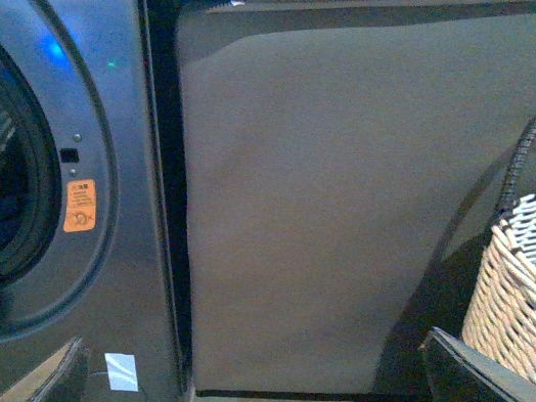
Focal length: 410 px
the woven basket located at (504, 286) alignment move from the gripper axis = 23cm to the right and 12cm down.
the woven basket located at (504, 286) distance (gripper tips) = 33cm.
